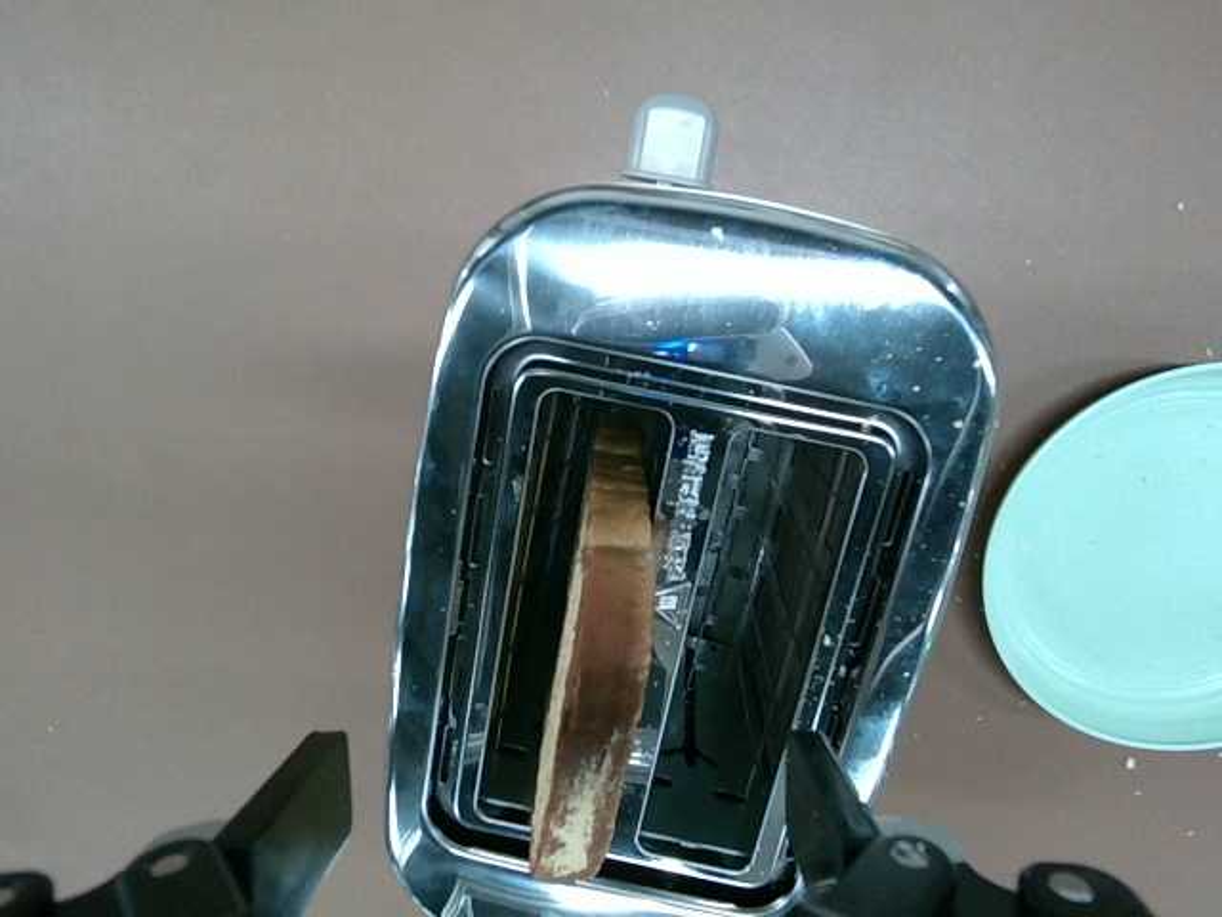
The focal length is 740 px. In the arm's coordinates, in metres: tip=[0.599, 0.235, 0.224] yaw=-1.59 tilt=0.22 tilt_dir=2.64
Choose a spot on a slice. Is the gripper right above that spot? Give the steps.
Slice: pixel (596, 702)
Where the gripper would land: (573, 736)
Error right in the image ≈ 0.006 m
Error up in the image ≈ 0.008 m
Image right, in the arm's axes = (cos(yaw), sin(yaw)) = (cos(-1.59), sin(-1.59)) = (-0.019, -1.000)
Image up, in the arm's axes = (-sin(yaw), cos(yaw)) = (1.000, -0.019)
Move = error right × image right + error up × image up = 0.006 × (-0.019, -1.000) + 0.008 × (1.000, -0.019) = (0.008, -0.006) m
Goal = tip + move = (0.599, 0.235) + (0.008, -0.006) = (0.607, 0.229) m
Length of the move = √(0.008² + (-0.006)²) = 0.010 m
Lined up (within 0.02 m)? 0.010 < 0.02, so yes
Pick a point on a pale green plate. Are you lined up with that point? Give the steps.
Pale green plate: pixel (1104, 539)
Where the gripper would land: (573, 736)
Error right in the image ≈ 0.235 m
Error up in the image ≈ -0.036 m, after correcting for the viewing angle (in raw pixels, the point is above the landing spot)
Image right, in the arm's axes = (cos(yaw), sin(yaw)) = (cos(-1.59), sin(-1.59)) = (-0.019, -1.000)
Image up, in the arm's axes = (-sin(yaw), cos(yaw)) = (1.000, -0.019)
Move = error right × image right + error up × image up = 0.235 × (-0.019, -1.000) + (-0.036) × (1.000, -0.019) = (-0.040, -0.234) m
Goal = tip + move = (0.599, 0.235) + (-0.040, -0.234) = (0.559, 0.001) m
Length of the move = √((-0.040)² + (-0.234)²) = 0.237 m
Lined up (within 0.02 m)? 0.237 ≥ 0.02, so no
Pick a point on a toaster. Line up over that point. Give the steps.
Toaster: pixel (795, 362)
Where the gripper would land: (573, 736)
Error right in the image ≈ 0.053 m
Error up in the image ≈ 0.078 m
Image right, in the arm's axes = (cos(yaw), sin(yaw)) = (cos(-1.59), sin(-1.59)) = (-0.019, -1.000)
Image up, in the arm's axes = (-sin(yaw), cos(yaw)) = (1.000, -0.019)
Move = error right × image right + error up × image up = 0.053 × (-0.019, -1.000) + 0.078 × (1.000, -0.019) = (0.077, -0.054) m
Goal = tip + move = (0.599, 0.235) + (0.077, -0.054) = (0.676, 0.181) m
Length of the move = √(0.077² + (-0.054)²) = 0.094 m
Already lined up (within 0.02 m)? 0.094 ≥ 0.02, so no
